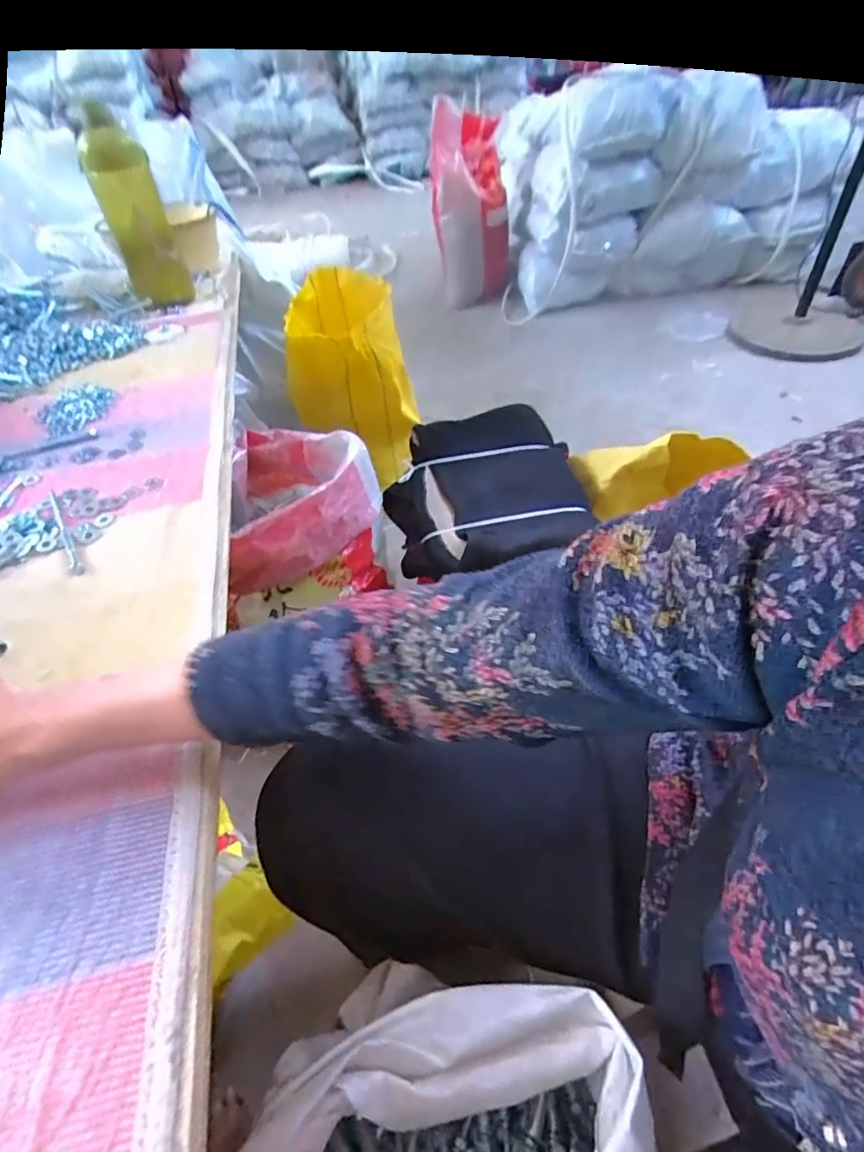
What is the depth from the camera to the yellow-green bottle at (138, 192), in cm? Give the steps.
Opposite edges: (87, 100), (175, 304)
Actual size across the line of sight ≈ 34.3 cm
Size in pixels = sqrt((175 - 87)^2 + (304 - 100)^2) = 222 px
Focal length ≈ 540 px
Depth = focal length * actual size / size in pixels = 540 * 34.3 / 222 = 83.4 cm
